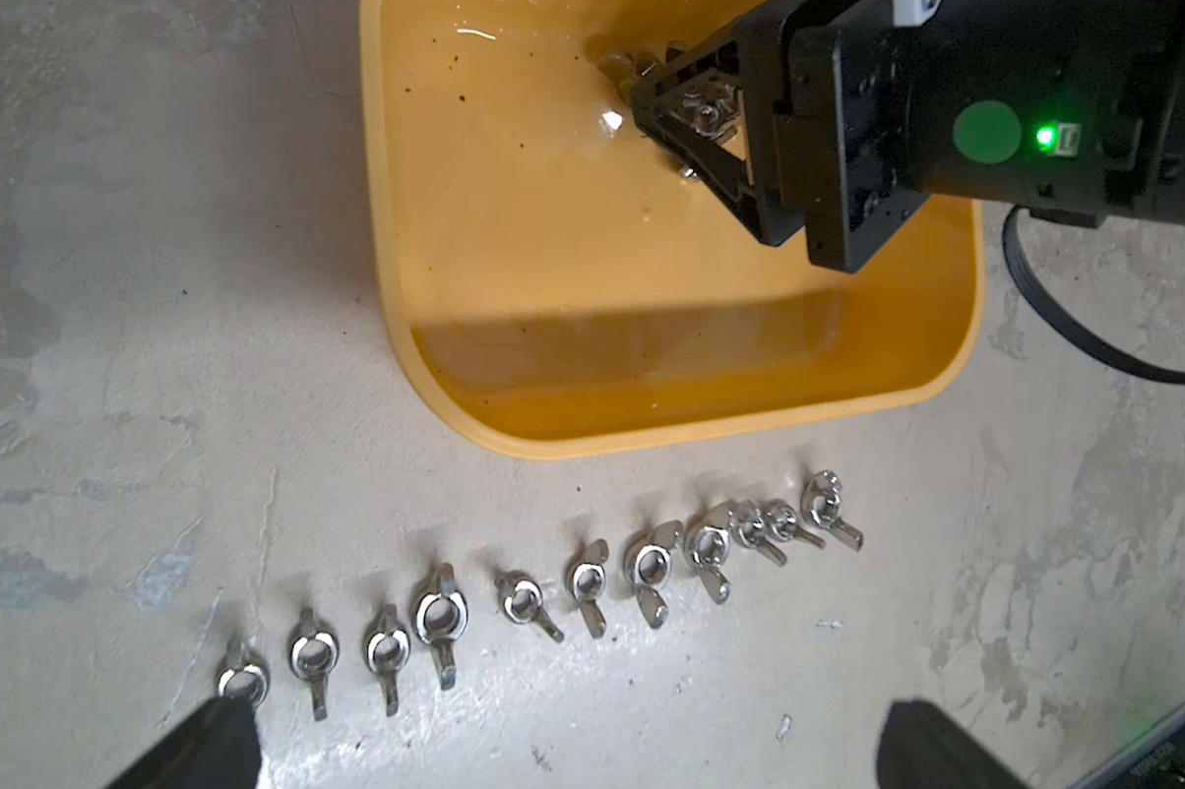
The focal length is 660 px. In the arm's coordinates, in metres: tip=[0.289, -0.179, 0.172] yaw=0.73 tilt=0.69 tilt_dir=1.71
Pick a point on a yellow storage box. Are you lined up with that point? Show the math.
Yellow storage box: pixel (634, 357)
Spot straight below the gripper: (394, 547)
Error right in the picture: about 0.095 m
Error up in the picture: about 0.067 m
Picture right, in the arm's axes = (cos(yaw), sin(yaw)) = (cos(0.73), sin(0.73)) = (0.745, 0.667)
Picture up, in the arm's axes = (-sin(yaw), cos(yaw)) = (-0.667, 0.745)
Move = error right * picture right + error up * picture up = 0.095 * (0.745, 0.667) + 0.067 * (-0.667, 0.745) = (0.026, 0.113) m
New position = tip + move = (0.289, -0.179) + (0.026, 0.113) = (0.315, -0.066) m
Distance to move = sqrt(0.026^2 + 0.113^2) = 0.116 m
Lined up (within 0.02 m)? 0.116 >= 0.02, so no
